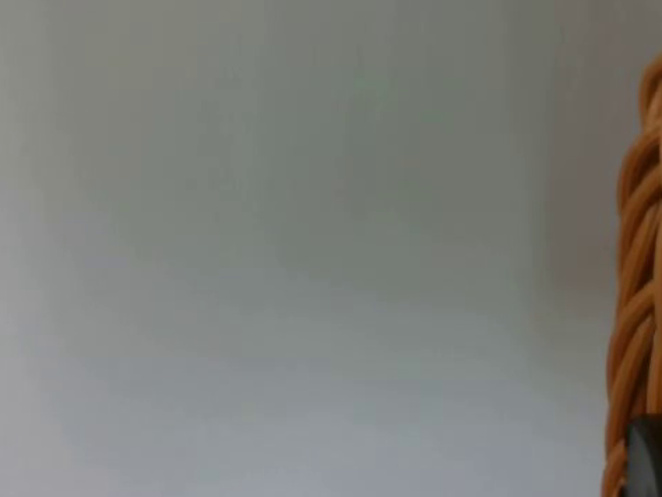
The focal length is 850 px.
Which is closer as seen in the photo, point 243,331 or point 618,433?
point 618,433

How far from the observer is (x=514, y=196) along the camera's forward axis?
0.28 metres

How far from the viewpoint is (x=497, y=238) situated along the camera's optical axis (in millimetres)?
276

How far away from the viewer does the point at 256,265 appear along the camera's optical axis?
254 millimetres

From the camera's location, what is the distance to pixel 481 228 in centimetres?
27.4

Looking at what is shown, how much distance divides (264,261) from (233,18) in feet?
0.23

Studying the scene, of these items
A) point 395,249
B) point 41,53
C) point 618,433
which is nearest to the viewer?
point 618,433

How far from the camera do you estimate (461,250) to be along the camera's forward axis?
0.27m

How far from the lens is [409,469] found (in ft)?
0.92

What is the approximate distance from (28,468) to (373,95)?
0.472 ft

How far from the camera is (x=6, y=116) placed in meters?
0.23

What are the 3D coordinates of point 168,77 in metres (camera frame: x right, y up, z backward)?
(-0.045, 0.047, -0.239)

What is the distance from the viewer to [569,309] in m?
0.29

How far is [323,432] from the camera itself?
0.880 feet

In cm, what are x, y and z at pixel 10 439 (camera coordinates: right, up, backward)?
(-8.7, -5.2, -24.1)

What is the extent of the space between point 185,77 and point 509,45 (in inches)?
3.99

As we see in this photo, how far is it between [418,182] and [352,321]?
48mm

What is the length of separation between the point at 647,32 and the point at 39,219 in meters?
0.20

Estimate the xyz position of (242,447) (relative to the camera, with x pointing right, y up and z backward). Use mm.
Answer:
(-27, -60, -261)

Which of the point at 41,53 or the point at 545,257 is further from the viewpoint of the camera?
the point at 545,257

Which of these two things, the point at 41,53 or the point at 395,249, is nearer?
the point at 41,53

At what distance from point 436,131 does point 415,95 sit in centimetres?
1.3

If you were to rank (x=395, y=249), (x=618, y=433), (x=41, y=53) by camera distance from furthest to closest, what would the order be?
1. (x=395, y=249)
2. (x=41, y=53)
3. (x=618, y=433)
